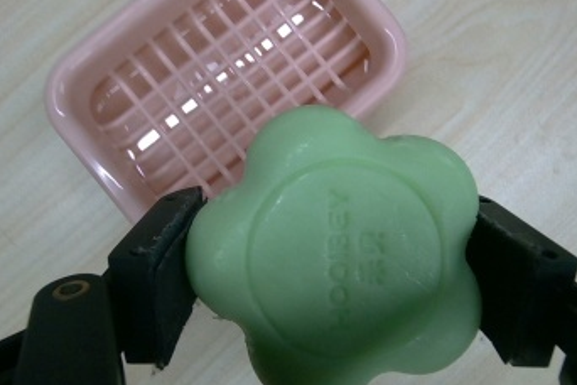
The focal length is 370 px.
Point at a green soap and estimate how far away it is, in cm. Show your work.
Position in the image: (326, 262)
Edge pixels: (187, 253), (464, 244)
Size in pixels = sqrt((464 - 187)^2 + (253 - 244)^2) = 277 px
Real size: about 5.7 cm
Distance = focal length * real size / size in pixels = 370 * 5.7 / 277 = 7.6 cm
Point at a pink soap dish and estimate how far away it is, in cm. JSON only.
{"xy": [210, 58], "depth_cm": 15.6}
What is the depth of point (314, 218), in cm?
7.0
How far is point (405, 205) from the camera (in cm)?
7.0
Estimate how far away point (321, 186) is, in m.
0.069
